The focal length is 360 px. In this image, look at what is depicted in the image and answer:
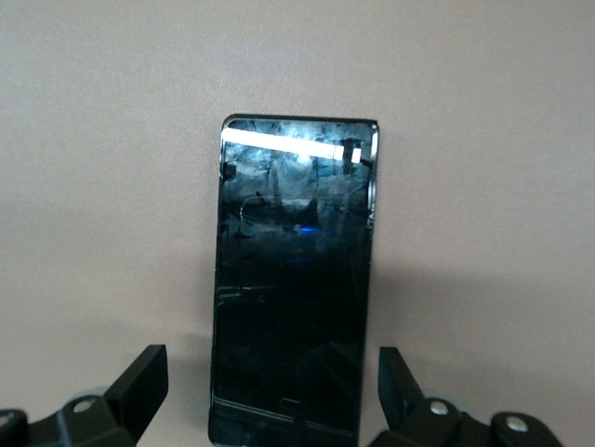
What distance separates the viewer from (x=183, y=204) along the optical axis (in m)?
0.176

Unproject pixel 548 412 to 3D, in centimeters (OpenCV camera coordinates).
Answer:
(12.3, 9.2, 17.6)

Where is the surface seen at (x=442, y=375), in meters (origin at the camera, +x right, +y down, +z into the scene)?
(0.071, 0.075, 0.177)

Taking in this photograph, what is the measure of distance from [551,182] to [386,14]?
0.112 m

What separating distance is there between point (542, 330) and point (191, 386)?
0.176m

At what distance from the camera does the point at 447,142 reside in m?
0.170

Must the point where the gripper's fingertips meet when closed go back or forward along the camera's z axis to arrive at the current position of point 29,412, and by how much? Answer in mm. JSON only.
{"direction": "forward", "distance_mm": 21}

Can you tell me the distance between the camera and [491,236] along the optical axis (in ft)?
0.565

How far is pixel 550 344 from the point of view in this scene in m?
0.174

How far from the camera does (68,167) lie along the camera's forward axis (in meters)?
0.177

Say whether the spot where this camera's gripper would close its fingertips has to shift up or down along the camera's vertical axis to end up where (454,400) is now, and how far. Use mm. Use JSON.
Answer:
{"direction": "down", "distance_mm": 28}

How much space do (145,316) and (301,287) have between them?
81 millimetres

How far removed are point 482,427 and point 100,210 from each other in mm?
181

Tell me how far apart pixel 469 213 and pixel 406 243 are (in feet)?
0.109

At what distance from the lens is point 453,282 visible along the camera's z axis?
0.174 meters

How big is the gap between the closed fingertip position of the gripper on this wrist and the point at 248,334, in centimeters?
1.7

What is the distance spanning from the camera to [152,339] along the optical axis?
0.180m

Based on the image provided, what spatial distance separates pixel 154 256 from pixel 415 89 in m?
0.150

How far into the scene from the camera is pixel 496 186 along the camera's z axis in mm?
171

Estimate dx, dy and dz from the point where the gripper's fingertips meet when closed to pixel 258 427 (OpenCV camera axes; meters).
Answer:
(-0.009, 0.038, 0.008)

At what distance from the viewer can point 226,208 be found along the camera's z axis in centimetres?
16.7

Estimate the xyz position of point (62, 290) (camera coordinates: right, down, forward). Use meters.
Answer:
(-0.120, 0.033, 0.181)
